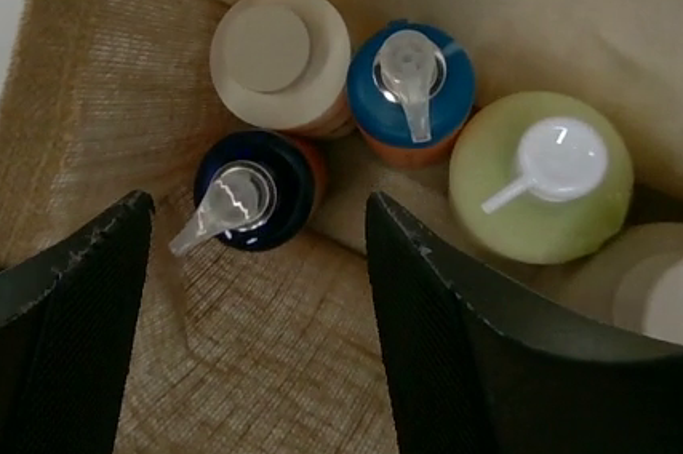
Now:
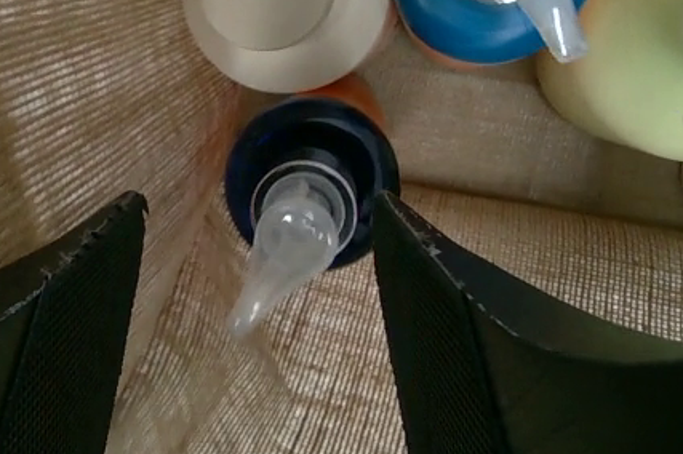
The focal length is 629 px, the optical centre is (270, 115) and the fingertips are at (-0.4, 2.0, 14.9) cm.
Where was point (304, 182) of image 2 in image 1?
[249, 175]
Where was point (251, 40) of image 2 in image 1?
[244, 81]
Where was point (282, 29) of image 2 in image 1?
[264, 80]
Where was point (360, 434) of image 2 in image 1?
[230, 391]
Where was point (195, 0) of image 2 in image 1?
[219, 43]
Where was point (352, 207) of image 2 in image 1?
[272, 204]
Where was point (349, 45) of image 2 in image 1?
[306, 108]
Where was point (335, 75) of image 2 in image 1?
[289, 124]
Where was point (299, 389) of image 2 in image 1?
[196, 349]
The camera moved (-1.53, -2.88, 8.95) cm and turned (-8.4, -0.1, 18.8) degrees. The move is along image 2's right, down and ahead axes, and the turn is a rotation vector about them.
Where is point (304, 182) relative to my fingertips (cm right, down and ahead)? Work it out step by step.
Same point in image 1: (249, 175)
Lens distortion: small
Corrected for the turn = (249, 175) rotated by (8.4, 0.1, -18.8) degrees = (256, 88)
Shift in y = 88 - 182 = -94 px
Pixels from centre = 88 - 115 = -27 px
Depth = (focal length * move down - pixels from centre * move ahead) / shift = (629 * (-2.88) - (-27) * 8.95) / (-94) = (-1811.52 - (-241.65)) / (-94) = -1569.87 / (-94) = 16.7 cm
Right of the camera = (x - centre x) * depth / focal length = (304 - 270) * 16.7 / 629 = 0.9 cm
Down from the camera = (y - centre y) * depth / focal length = (182 - 115) * 16.7 / 629 = 1.8 cm
From the fingertips = (right, down, depth) - fingertips = (0.9, 1.8, 16.7) - (-0.4, 2.0, 14.9) = (1.3, -0.2, 1.8) cm
Between the fingers? maybe
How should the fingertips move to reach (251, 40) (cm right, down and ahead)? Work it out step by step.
Same point in image 1: (244, 81)
Lens distortion: small
Corrected for the turn = (244, 81) rotated by (8.4, 0.1, -18.8) degrees = (220, -1)
Shift in y = -1 - 40 = -41 px
Pixels from centre = -1 - 115 = -116 px
Depth = (focal length * move down - pixels from centre * move ahead) / shift = (629 * (-2.88) - (-116) * 8.95) / (-41) = (-1811.52 - (-1038.2)) / (-41) = -773.32 / (-41) = 18.9 cm
Right of the camera = (x - centre x) * depth / focal length = (251 - 270) * 18.9 / 629 = -0.6 cm
Down from the camera = (y - centre y) * depth / focal length = (40 - 115) * 18.9 / 629 = -2.3 cm
From the fingertips = (right, down, depth) - fingertips = (-0.6, -2.3, 18.9) - (-0.4, 2.0, 14.9) = (-0.2, -4.3, 4.0) cm
Between the fingers? no
